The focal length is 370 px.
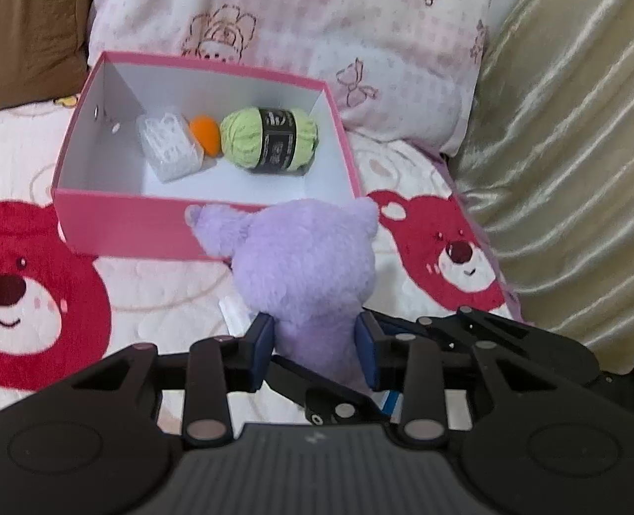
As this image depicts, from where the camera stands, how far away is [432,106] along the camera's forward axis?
21.94 inches

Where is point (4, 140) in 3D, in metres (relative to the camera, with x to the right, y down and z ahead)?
(-0.396, -0.141, 0.324)

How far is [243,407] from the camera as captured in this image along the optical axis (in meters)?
0.32

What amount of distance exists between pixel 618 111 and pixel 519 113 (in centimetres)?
27.7

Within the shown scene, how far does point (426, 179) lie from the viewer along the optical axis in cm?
58.5

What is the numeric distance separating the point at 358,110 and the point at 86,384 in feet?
1.79

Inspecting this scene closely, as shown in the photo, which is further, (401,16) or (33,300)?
(401,16)

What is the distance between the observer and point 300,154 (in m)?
0.44

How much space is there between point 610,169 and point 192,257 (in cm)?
76.9

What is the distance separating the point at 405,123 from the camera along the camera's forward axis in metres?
0.57

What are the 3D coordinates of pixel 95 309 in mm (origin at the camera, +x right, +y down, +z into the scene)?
(-212, 53, 308)

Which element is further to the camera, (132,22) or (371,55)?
(371,55)

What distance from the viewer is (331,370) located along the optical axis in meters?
0.15

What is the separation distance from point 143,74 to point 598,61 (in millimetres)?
887

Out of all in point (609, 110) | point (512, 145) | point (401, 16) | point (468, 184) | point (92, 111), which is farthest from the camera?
point (468, 184)

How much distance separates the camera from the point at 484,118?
2.792ft

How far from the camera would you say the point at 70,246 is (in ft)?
1.01

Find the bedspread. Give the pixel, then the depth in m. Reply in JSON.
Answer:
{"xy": [12, 288], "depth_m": 0.272}
